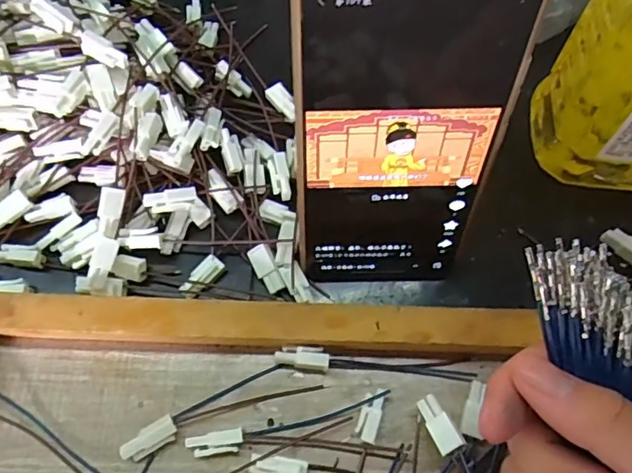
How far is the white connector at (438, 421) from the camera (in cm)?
23.2
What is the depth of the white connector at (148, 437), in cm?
24.4
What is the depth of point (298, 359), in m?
0.254
